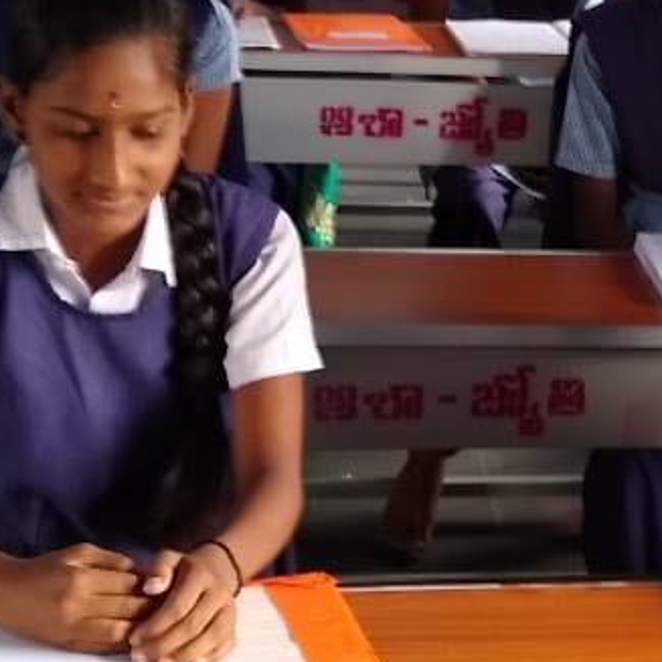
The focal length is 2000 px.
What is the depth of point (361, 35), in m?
3.189
